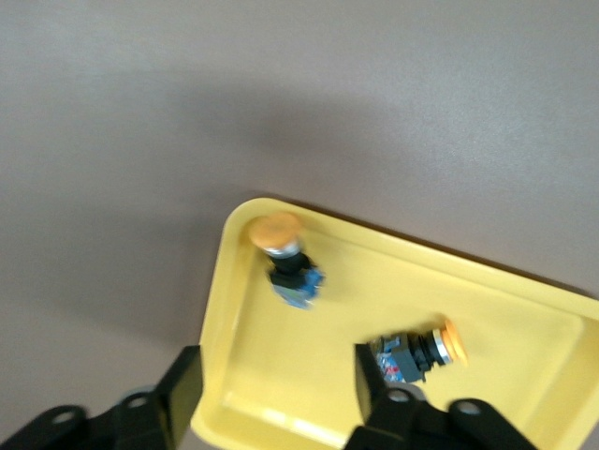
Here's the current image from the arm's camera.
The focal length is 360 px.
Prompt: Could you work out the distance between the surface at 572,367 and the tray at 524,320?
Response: About 5.5 cm.

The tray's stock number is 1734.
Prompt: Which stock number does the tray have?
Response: Stock number 1734

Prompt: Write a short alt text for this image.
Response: Black gripper fingers over a yellow tray holding two orange-capped push-button switches.

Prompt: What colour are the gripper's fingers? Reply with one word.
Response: Black

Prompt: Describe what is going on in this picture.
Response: A yellow tray sits on a plain grey surface with two push-button switches in it, each with an orange cap and a black and blue body. The black fingers of a gripper reach in from the bottom edge, one of them close to the switch on the right. The image is slightly blurry.

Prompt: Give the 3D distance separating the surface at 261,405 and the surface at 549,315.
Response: About 28.2 cm.

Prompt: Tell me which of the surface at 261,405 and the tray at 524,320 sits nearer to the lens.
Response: The tray at 524,320.

